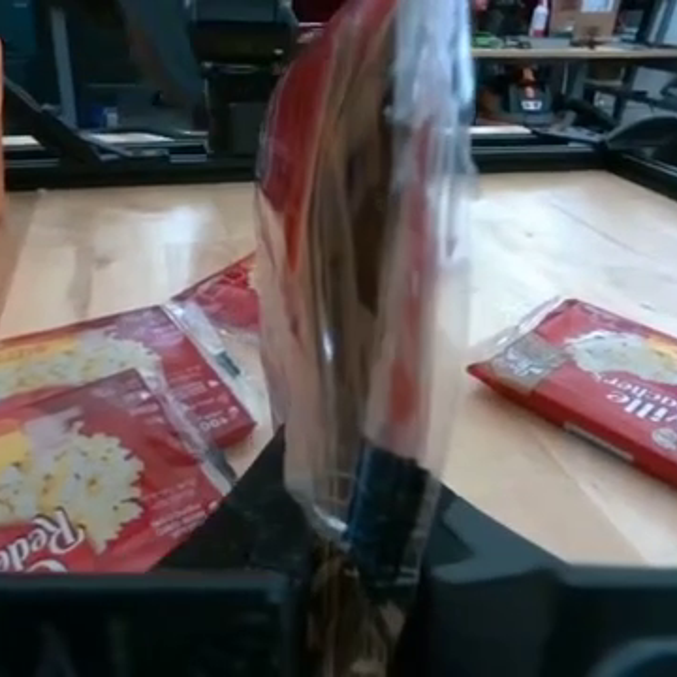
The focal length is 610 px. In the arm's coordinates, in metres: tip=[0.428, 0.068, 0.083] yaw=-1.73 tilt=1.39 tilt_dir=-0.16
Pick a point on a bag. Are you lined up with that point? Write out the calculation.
Bag: pixel (373, 283)
Spot straight below the gripper: (311, 443)
Offset right in the picture: about 0.004 m
Offset up in the picture: about -0.019 m (measured in the arm's xy plane; from this camera angle, the point appears above the landing spot)
Picture right, in the arm's axes = (cos(yaw), sin(yaw)) = (cos(-1.73), sin(-1.73)) = (-0.159, -0.987)
Picture up, in the arm's axes = (-sin(yaw), cos(yaw)) = (0.987, -0.159)
Move = offset right * picture right + offset up * picture up = 0.004 * (-0.159, -0.987) + (-0.019) * (0.987, -0.159) = (-0.019, -0.001) m
Goal = tip + move = (0.428, 0.068) + (-0.019, -0.001) = (0.409, 0.067) m
Distance to move = sqrt((-0.019)^2 + (-0.001)^2) = 0.019 m
Lined up (within 0.02 m)? 0.019 < 0.02, so yes
